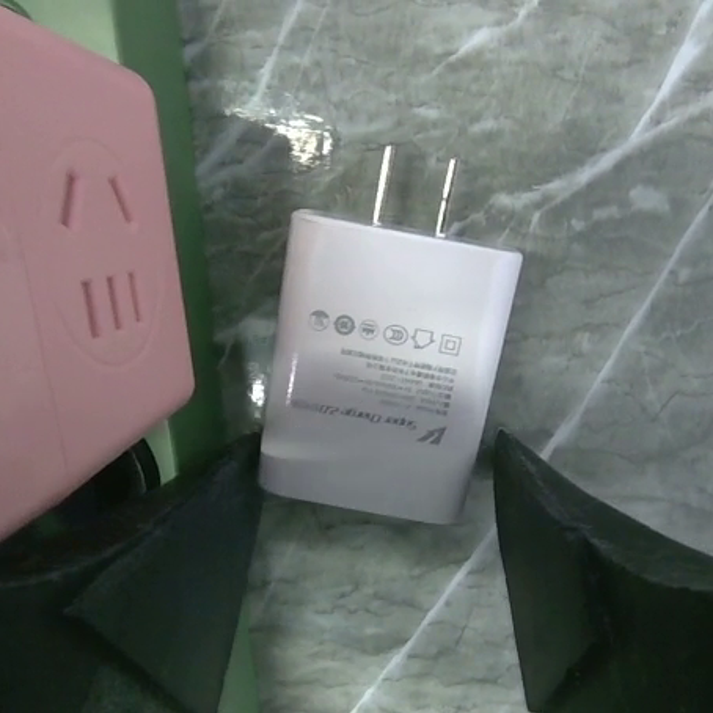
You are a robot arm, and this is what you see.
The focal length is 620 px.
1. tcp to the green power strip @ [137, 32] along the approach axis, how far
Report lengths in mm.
The green power strip @ [137, 32]: 36 millimeters.
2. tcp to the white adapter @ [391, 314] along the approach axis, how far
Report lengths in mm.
The white adapter @ [391, 314]: 5 millimeters.
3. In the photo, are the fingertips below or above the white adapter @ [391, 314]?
In the photo, the fingertips are below the white adapter @ [391, 314].
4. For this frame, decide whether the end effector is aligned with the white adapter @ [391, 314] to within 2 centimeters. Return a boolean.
False
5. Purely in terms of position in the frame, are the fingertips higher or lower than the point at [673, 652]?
The fingertips are higher in the frame.
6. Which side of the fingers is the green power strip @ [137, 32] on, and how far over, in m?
0.042 meters left to line up with the green power strip @ [137, 32].
